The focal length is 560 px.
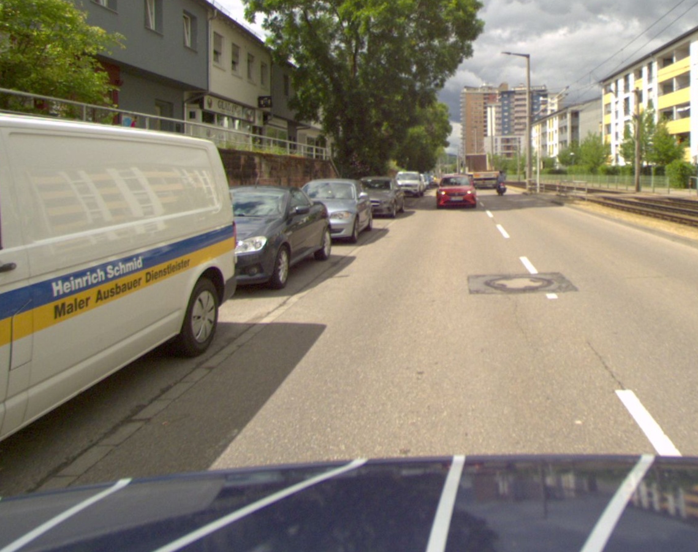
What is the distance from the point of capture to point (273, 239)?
26.2ft

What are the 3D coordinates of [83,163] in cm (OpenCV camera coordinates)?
(-164, -74, 389)

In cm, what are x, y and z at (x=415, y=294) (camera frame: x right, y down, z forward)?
(98, 25, 791)

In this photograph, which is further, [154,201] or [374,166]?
[374,166]

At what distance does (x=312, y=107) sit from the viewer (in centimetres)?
2689

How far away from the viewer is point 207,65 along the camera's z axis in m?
20.8

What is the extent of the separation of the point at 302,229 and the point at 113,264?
4913 millimetres

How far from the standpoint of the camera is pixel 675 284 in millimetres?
7409

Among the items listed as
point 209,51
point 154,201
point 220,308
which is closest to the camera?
point 154,201

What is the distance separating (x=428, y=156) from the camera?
56.4 metres

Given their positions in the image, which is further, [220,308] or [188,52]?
[188,52]

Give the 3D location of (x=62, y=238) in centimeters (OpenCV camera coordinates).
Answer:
(-160, -25, 364)

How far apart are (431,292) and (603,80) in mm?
72769

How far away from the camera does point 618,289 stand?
737 cm

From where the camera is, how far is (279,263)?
26.2 feet

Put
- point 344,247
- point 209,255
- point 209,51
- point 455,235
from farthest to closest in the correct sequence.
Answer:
1. point 209,51
2. point 455,235
3. point 344,247
4. point 209,255

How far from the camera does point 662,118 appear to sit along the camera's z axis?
46111mm

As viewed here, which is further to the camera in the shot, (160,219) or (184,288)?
(184,288)

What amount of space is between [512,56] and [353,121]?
15513 millimetres

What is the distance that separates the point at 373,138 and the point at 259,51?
681 centimetres

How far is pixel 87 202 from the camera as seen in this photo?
3884 millimetres

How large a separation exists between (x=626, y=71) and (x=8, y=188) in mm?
69763

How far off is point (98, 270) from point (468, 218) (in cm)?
1611
